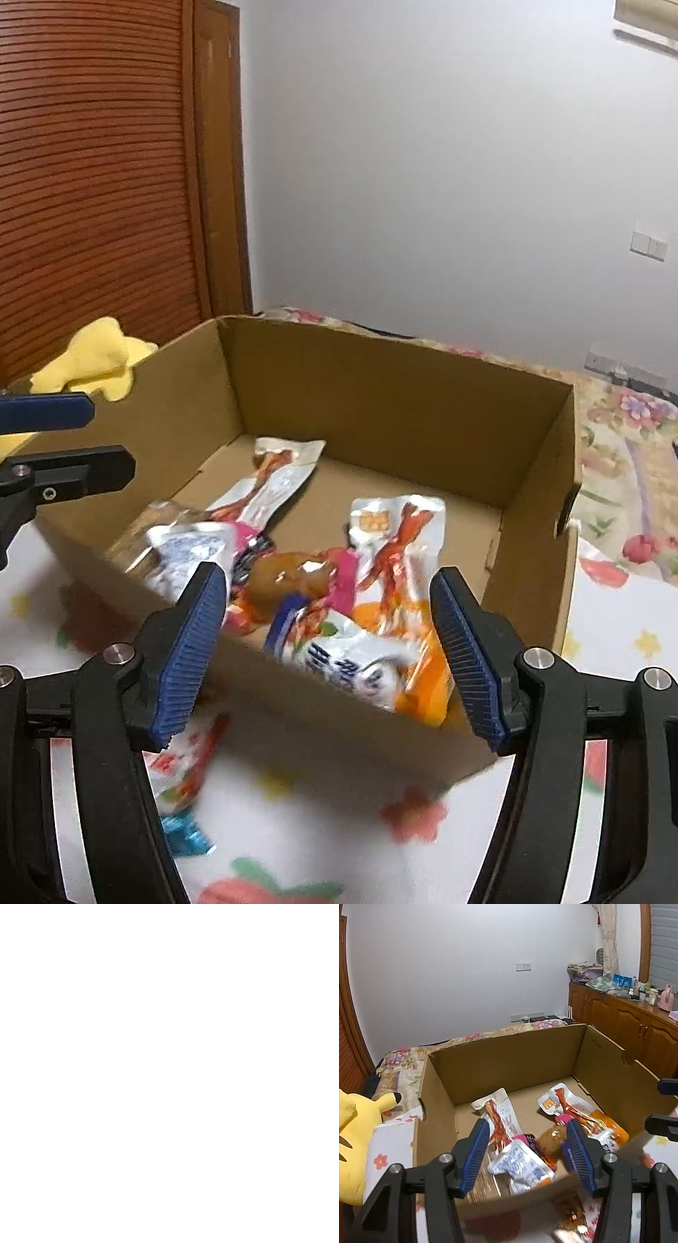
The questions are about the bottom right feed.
Can you tell how far the box at [519, 1057] is from the camera? Roughly is fine. Reply in plain English.
Looks like 13 in.
Can you tell how far the point at [469, 1067] is from the camera? Roughly is fine. Reply in plain English.
Looks like 12 in.
Can you tell how far the point at [485, 1064] is from the camera? Roughly is fine. Reply in plain English.
Looks like 13 in.
Can you tell how far the blurred packet at [572, 1219] is from the camera? Roughly is fine. Reply in plain English.
Looks like 6 in.
Can you tell how far the point at [575, 999] is from the camera? Roughly is fine. Reply in plain English.
Looks like 77 in.
